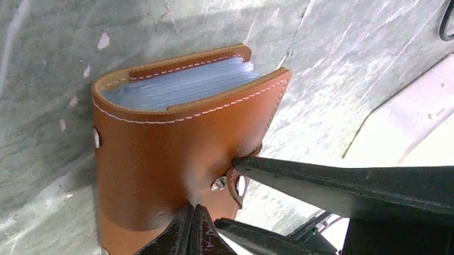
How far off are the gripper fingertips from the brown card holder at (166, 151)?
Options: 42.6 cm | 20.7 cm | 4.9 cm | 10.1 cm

4.9 cm

